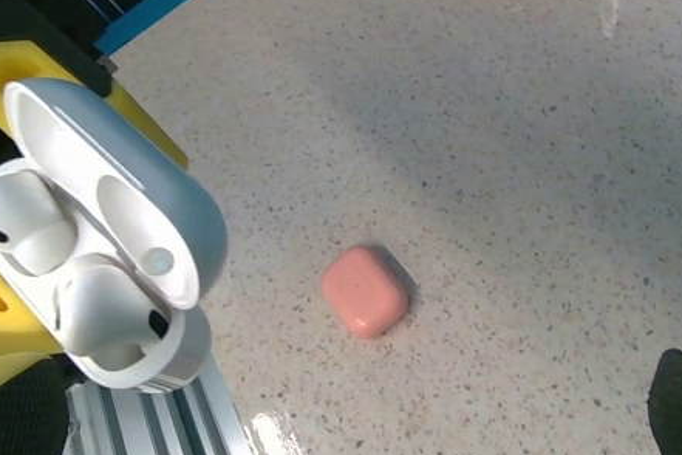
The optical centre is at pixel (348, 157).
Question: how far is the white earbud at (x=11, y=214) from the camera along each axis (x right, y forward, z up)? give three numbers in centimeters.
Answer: (-6.4, 11.4, -1.1)

